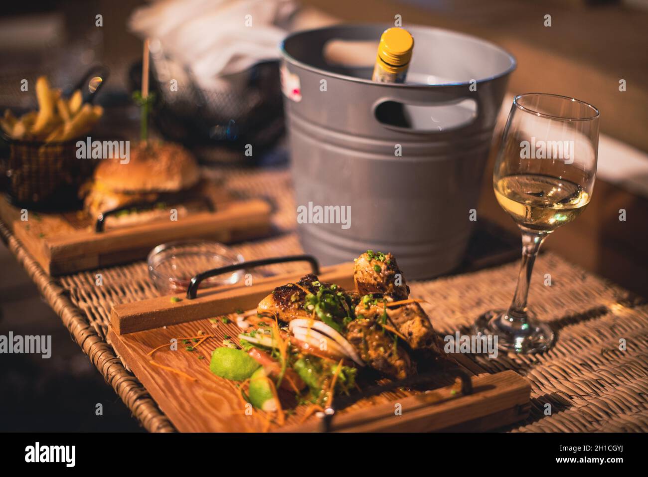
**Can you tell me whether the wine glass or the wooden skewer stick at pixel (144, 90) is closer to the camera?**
the wine glass

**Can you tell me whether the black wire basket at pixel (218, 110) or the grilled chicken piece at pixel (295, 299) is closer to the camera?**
the grilled chicken piece

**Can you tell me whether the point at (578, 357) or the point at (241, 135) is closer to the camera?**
the point at (578, 357)

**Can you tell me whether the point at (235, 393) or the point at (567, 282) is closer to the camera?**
the point at (235, 393)

